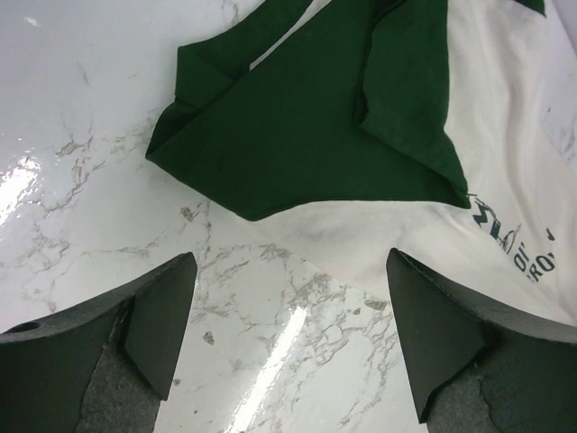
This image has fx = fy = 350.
Input: How far back from the lens is point column 94, row 233?
Output: Around 19.7 centimeters.
Input: Compare point column 339, row 282 with point column 551, row 293: which one is closer to the camera?
Output: Point column 339, row 282.
Input: Tell me the distance from the viewpoint to point column 462, row 70.
Output: Around 31.3 centimeters.
Input: For this photo, is point column 530, row 319 or point column 405, row 75 closer to the camera?
Output: Point column 530, row 319.
Input: depth from camera for point column 350, row 152
Output: Around 26.8 centimeters.
